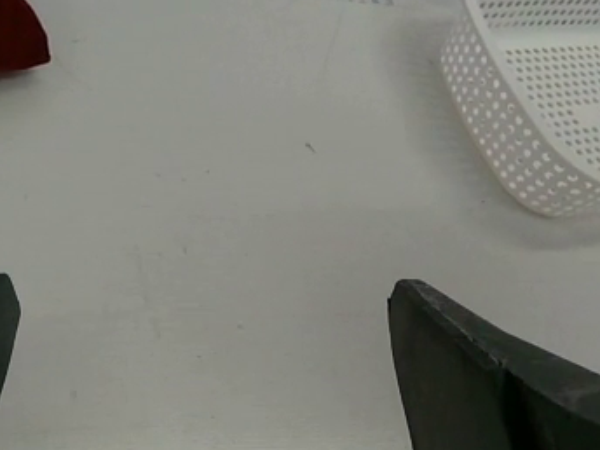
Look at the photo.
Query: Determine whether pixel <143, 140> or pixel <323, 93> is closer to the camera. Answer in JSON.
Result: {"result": "pixel <143, 140>"}
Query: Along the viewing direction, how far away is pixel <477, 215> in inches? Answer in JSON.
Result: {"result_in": 22.2}
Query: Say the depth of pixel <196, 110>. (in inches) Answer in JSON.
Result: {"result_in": 20.2}
